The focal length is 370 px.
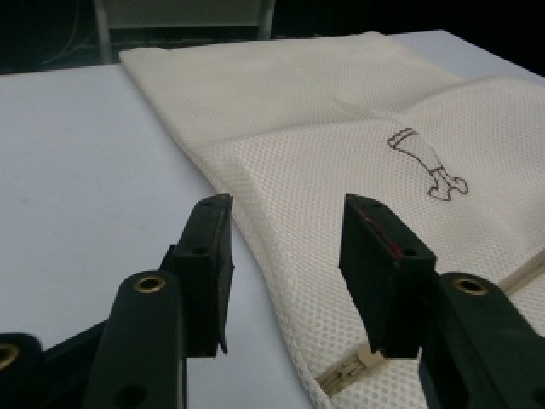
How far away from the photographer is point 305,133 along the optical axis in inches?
11.61

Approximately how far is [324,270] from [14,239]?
186mm

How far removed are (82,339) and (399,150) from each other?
30.0cm

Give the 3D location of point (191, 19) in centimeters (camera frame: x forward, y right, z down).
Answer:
(159.8, -35.6, -81.0)

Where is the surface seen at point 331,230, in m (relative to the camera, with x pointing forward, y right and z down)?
(0.253, 0.039, 0.018)

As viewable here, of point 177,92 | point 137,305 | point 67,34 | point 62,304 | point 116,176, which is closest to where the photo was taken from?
point 137,305

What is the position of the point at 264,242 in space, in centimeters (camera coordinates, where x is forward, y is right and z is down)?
(23.5, -0.5, 2.4)

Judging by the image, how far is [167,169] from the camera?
27.4 centimetres

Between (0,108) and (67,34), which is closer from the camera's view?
(0,108)

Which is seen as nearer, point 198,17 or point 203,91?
point 203,91

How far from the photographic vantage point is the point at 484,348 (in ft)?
0.182

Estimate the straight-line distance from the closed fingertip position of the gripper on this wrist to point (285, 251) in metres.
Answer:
0.118

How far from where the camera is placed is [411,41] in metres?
0.554

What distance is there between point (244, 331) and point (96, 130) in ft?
0.667

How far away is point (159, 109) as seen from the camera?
0.322m

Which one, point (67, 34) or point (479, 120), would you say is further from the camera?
point (67, 34)

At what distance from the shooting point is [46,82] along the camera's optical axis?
0.323 m

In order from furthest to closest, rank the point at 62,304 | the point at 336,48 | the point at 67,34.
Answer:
the point at 67,34 → the point at 336,48 → the point at 62,304

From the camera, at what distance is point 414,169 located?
1.027ft

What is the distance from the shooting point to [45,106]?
300 mm

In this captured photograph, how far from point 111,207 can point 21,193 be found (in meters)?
0.059

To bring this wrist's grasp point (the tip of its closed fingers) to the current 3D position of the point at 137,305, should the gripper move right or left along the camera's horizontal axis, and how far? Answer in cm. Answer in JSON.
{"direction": "left", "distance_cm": 2.7}

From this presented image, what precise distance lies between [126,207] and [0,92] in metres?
0.178

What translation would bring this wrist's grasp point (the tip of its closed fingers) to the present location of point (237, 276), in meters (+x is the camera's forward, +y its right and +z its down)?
(0.106, -0.024, 0.036)

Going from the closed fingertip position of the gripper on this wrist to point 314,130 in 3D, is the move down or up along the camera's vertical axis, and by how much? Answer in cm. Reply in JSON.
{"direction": "up", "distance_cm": 6.7}

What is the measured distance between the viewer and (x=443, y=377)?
0.068 meters

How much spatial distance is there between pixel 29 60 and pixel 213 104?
1391mm
